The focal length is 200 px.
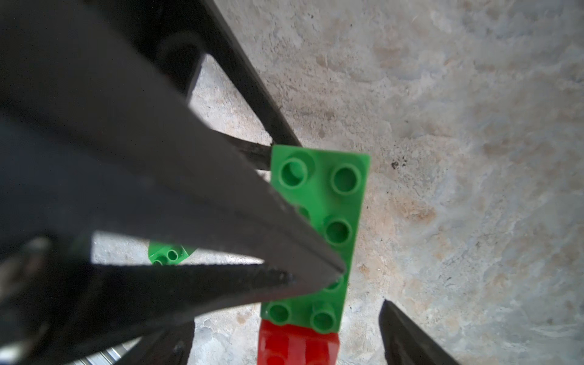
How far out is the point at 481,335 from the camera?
178 millimetres

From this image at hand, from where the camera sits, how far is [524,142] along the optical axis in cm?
14.5

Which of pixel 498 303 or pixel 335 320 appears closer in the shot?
pixel 335 320

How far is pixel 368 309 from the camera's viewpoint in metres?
0.18

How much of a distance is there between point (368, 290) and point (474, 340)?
4.03 inches

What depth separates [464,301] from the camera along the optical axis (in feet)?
0.57

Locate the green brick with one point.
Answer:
(344,202)

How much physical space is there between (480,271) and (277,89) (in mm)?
212

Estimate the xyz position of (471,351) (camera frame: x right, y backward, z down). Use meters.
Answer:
(0.168, -0.182, 0.130)

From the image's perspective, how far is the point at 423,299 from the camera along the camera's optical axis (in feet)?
0.58

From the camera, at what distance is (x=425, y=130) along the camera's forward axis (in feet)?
0.49

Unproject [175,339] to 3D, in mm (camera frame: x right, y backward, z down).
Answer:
(-41, -78, 52)

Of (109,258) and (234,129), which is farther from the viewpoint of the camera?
(109,258)

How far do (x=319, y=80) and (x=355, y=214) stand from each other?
116 millimetres

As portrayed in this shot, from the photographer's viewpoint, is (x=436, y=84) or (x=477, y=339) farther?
(x=477, y=339)

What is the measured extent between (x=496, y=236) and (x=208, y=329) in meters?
0.26

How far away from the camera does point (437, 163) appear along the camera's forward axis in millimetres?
153

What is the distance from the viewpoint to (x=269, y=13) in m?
0.14
